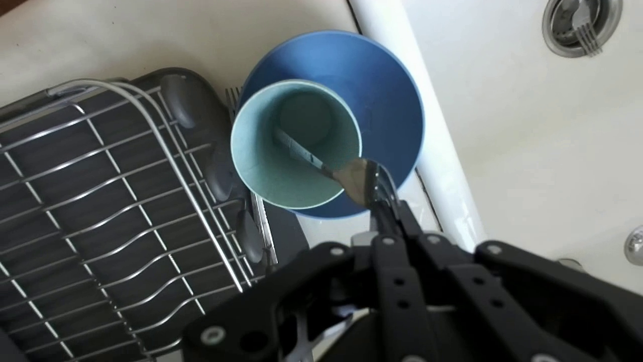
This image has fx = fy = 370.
Quick one: depth of the bowl @ (394, 100)? Use centimeters. Digits only.
Answer: 34.6
What's the range from the camera to point (551, 17)? Use centimeters. Digits only.
Answer: 53.6
From the viewpoint of this shot, is the drain @ (558, 35) under 26 cm away? Return a boolean.
Answer: False
Depth estimate for the rack @ (173, 164), please. Use centimeters. Digits only.
Answer: 28.3
